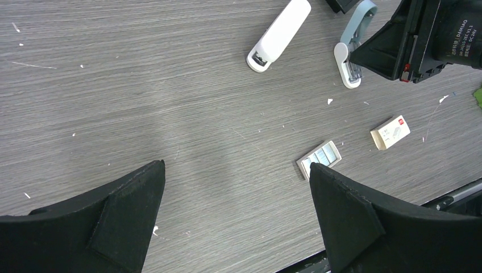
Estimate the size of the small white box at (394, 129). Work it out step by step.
True size ≈ 5.8 cm
Edge pixels: (374, 142), (406, 123)
Apparent size = √((406 − 374)² + (142 − 123)²) = 37 px
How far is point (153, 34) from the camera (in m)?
0.281
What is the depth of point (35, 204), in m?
0.234
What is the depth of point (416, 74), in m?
0.253
